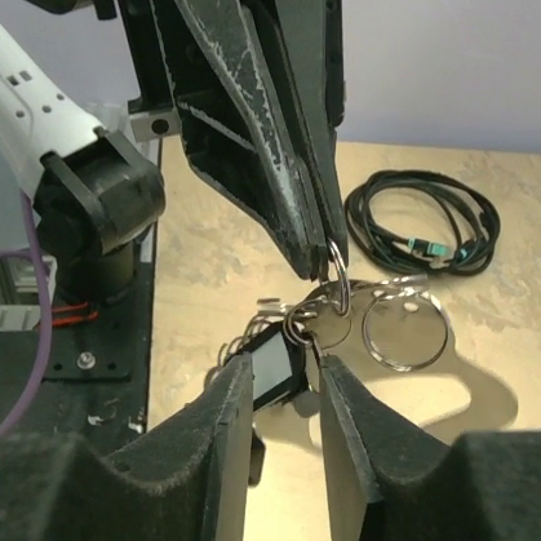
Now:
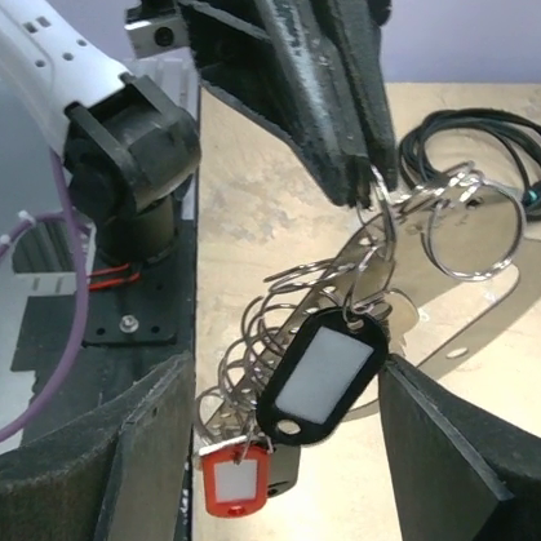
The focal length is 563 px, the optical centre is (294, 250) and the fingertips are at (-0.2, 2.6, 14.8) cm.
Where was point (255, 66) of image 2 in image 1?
[236, 160]
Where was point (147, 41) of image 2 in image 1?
[145, 129]
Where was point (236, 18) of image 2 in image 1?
[228, 129]
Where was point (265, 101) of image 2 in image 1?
[243, 188]
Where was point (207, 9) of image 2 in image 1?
[203, 116]
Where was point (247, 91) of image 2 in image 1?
[229, 178]
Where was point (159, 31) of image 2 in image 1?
[156, 122]
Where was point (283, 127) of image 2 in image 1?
[260, 212]
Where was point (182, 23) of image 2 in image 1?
[177, 118]
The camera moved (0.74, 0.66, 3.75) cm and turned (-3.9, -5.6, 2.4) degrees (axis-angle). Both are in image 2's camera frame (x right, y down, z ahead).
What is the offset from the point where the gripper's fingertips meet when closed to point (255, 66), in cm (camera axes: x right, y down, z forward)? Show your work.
Same point in image 1: (236, 160)
Lens distortion: small
With the camera's turn undone = (236, 160) rotated by (3.9, 5.6, -2.4) degrees = (286, 122)
Shift in y = 122 - 66 = 56 px
Pixels from centre = 122 - 250 = -128 px
Depth = (focal length × move down - pixels from centre × move ahead) / shift = (563 × 0.66 - (-128) × 3.75) / 56 = (371.58 - (-480)) / 56 = 851.58 / 56 = 15.2 cm
Right of the camera = (x - centre x) × depth / focal length = (255 - 294) × 15.2 / 563 = -1.1 cm
Down from the camera = (y - centre y) × depth / focal length = (66 - 250) × 15.2 / 563 = -5.0 cm
Offset = (right, down, depth) - fingertips = (-1.1, -5.0, 15.2) - (-0.2, 2.6, 14.8) = (-0.9, -7.6, 0.4) cm
Between the fingers? no
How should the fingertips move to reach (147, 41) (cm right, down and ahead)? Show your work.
Same point in image 1: (145, 129)
Lens distortion: small
With the camera's turn undone = (145, 129) rotated by (3.9, 5.6, -2.4) degrees = (195, 97)
Shift in y = 97 - 41 = 56 px
Pixels from centre = 97 - 250 = -153 px
Depth = (focal length × move down - pixels from centre × move ahead) / shift = (563 × 0.66 - (-153) × 3.75) / 56 = (371.58 - (-573.75)) / 56 = 945.33 / 56 = 16.9 cm
Right of the camera = (x - centre x) × depth / focal length = (147 - 294) × 16.9 / 563 = -4.4 cm
Down from the camera = (y - centre y) × depth / focal length = (41 - 250) × 16.9 / 563 = -6.3 cm
Offset = (right, down, depth) - fingertips = (-4.4, -6.3, 16.9) - (-0.2, 2.6, 14.8) = (-4.2, -8.9, 2.1) cm
Between the fingers? no
